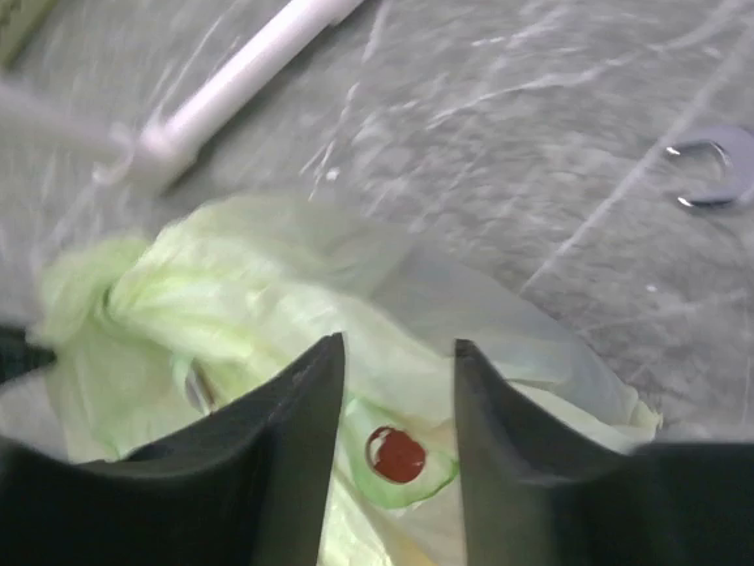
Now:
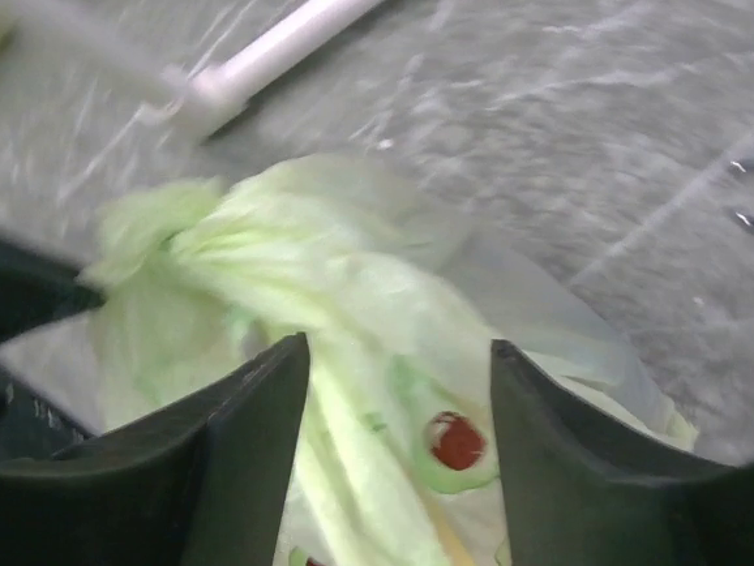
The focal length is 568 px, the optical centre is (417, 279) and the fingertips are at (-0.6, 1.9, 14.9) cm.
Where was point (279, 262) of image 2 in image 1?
[201, 301]
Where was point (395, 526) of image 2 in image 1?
[344, 546]
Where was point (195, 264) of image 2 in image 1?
[131, 312]
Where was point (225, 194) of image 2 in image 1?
[153, 243]
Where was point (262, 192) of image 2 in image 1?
[185, 236]
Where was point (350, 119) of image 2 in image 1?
[296, 155]
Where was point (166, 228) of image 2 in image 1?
[103, 282]
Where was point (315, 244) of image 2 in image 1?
[234, 280]
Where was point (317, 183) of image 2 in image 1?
[241, 221]
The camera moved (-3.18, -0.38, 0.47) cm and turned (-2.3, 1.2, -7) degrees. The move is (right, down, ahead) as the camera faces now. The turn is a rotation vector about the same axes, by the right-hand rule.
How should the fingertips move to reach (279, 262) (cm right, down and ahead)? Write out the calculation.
In image 1: (201, 301)
Lens distortion: small
With the camera's turn undone = (201, 301) rotated by (2.3, -1.2, 7) degrees = (188, 251)
Shift in x = 188 - 279 = -91 px
Pixels from centre = 188 - 417 = -229 px
Depth = (focal length * move right - pixels from centre * move ahead) / shift = (568 * (-3.18) - (-229) * 0.47) / (-91) = (-1806.24 - (-107.63)) / (-91) = -1698.61 / (-91) = 18.7 cm
Right of the camera = (x - centre x) * depth / focal length = (279 - 417) * 18.7 / 568 = -4.5 cm
Down from the camera = (y - centre y) * depth / focal length = (262 - 279) * 18.7 / 568 = -0.6 cm
From the fingertips = (right, down, depth) - fingertips = (-4.5, -0.6, 18.7) - (-0.6, 1.9, 14.9) = (-3.9, -2.5, 3.8) cm
Would closing now pinch that exact spot? no
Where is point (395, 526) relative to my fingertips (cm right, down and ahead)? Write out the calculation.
In image 1: (344, 546)
Lens distortion: small
With the camera's turn undone = (344, 546) rotated by (2.3, -1.2, 7) degrees = (303, 508)
Shift in x = 303 - 395 = -92 px
Pixels from centre = 303 - 417 = -114 px
Depth = (focal length * move right - pixels from centre * move ahead) / shift = (568 * (-3.18) - (-114) * 0.47) / (-92) = (-1806.24 - (-53.58)) / (-92) = -1752.66 / (-92) = 19.1 cm
Right of the camera = (x - centre x) * depth / focal length = (395 - 417) * 19.1 / 568 = -0.7 cm
Down from the camera = (y - centre y) * depth / focal length = (526 - 279) * 19.1 / 568 = 8.3 cm
From the fingertips = (right, down, depth) - fingertips = (-0.7, 8.3, 19.1) - (-0.6, 1.9, 14.9) = (-0.1, 6.4, 4.2) cm
Would closing now pinch that exact spot? no
